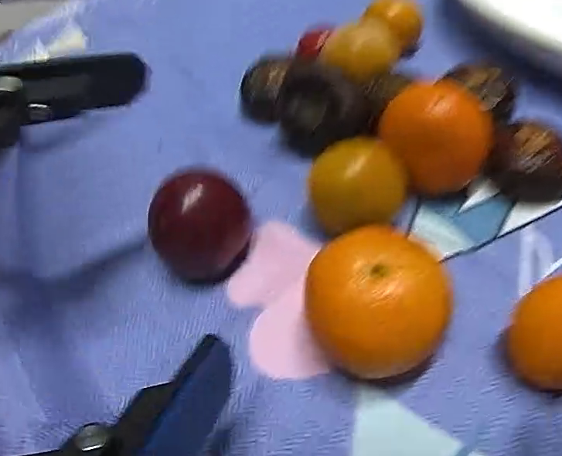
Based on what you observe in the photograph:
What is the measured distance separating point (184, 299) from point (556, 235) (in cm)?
14.9

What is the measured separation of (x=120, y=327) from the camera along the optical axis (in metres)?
0.176

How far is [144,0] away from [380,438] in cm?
40.6

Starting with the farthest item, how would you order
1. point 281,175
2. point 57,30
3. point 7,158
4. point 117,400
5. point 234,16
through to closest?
point 57,30, point 234,16, point 7,158, point 281,175, point 117,400

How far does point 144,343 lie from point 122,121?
149 millimetres

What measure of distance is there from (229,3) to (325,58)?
17.7 cm

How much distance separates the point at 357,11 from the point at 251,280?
0.746ft

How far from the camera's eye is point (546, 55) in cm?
20.4

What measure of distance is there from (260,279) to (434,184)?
7.7cm

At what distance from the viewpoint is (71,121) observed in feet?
0.923

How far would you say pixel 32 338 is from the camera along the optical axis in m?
0.178

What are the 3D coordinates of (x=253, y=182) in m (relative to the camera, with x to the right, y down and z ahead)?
(-0.013, -0.020, 0.215)

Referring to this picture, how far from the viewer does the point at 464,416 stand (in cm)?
13.2

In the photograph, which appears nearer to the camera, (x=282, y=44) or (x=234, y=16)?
(x=282, y=44)

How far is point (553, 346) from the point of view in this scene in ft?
0.384

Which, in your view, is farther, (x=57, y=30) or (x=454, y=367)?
(x=57, y=30)

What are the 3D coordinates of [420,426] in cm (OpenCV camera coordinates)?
(4.0, 6.2, 13.3)

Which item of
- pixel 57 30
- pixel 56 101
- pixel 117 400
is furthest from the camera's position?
pixel 57 30

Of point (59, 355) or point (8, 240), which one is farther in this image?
point (8, 240)

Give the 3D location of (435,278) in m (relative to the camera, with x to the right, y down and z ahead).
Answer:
(0.044, 0.015, 0.130)

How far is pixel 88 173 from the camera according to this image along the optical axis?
0.243 meters

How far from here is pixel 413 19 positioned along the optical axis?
0.250 metres

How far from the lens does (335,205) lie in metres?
0.169
